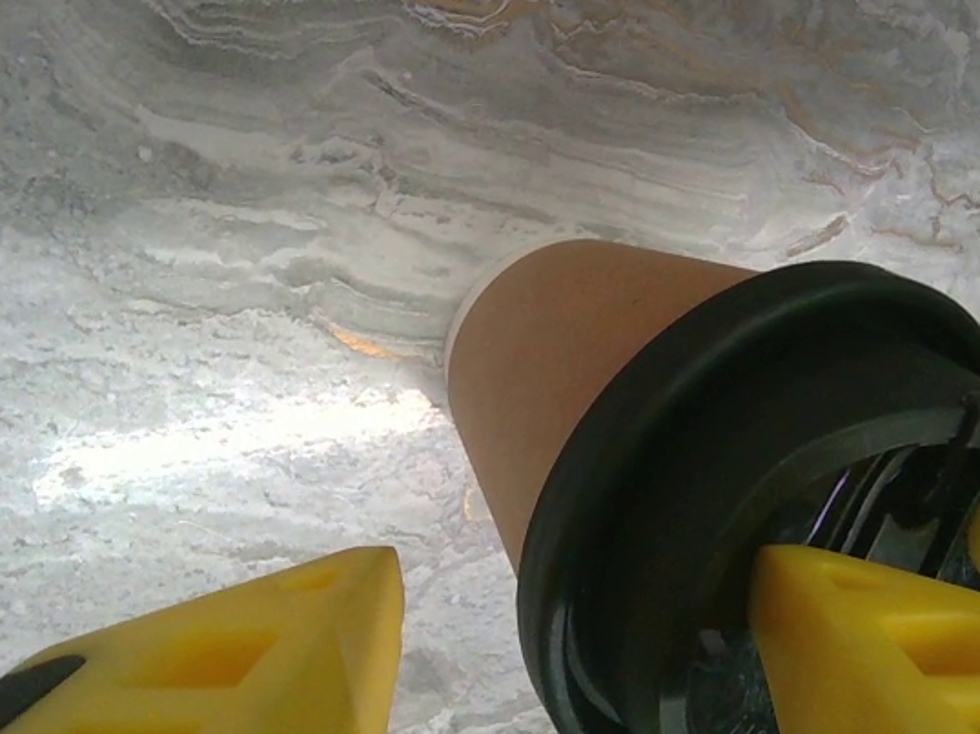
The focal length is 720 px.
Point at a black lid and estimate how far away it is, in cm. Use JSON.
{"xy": [826, 407], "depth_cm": 8.7}
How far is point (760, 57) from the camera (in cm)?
18.9
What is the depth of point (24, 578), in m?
0.150
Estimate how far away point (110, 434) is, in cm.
14.8
